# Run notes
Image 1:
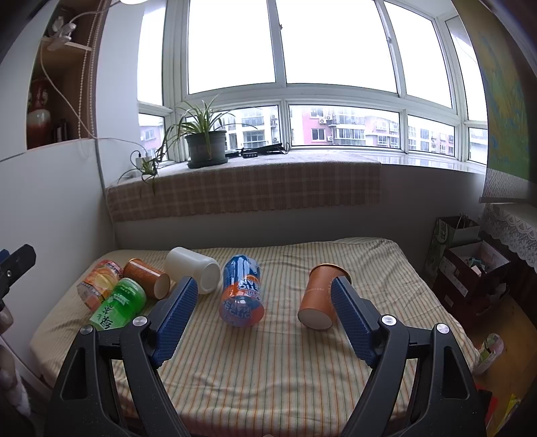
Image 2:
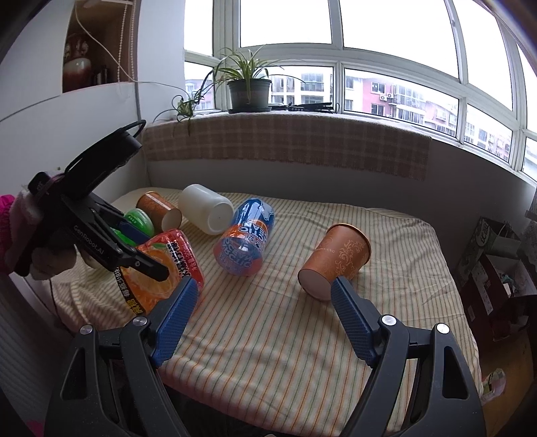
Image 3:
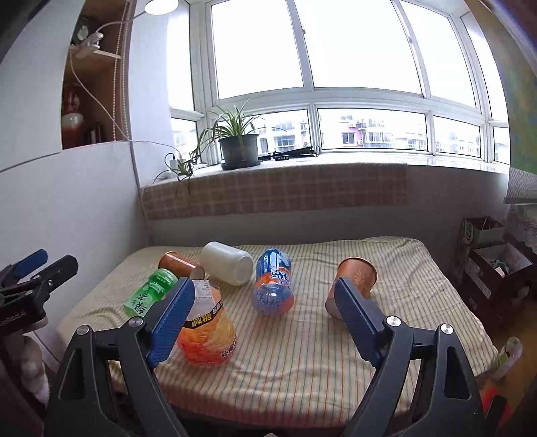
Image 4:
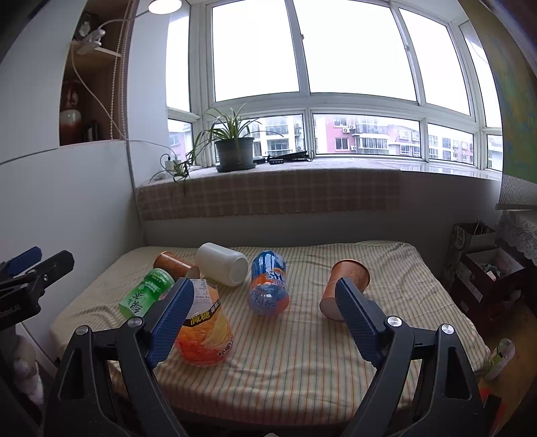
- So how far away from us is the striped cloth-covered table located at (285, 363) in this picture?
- 8.5 inches
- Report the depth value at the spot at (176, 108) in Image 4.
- 36.2 inches
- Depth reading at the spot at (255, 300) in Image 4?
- 11.6 inches
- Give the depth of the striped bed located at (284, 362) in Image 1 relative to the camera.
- 8.5 inches
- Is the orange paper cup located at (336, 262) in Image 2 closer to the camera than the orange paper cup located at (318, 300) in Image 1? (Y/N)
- Y
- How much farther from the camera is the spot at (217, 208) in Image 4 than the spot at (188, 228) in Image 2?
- 10.4 inches
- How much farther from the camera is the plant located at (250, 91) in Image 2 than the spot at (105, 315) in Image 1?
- 12.7 inches
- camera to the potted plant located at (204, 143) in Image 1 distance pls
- 24.2 inches
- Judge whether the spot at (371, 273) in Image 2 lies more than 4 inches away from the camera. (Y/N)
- Y
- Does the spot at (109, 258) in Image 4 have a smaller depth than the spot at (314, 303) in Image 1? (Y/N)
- N
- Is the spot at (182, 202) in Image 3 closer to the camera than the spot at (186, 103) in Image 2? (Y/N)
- N
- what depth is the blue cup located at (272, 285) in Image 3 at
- 11.2 inches
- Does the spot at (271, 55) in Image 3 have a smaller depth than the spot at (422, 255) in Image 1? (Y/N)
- N
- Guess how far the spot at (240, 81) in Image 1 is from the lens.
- 42.3 inches
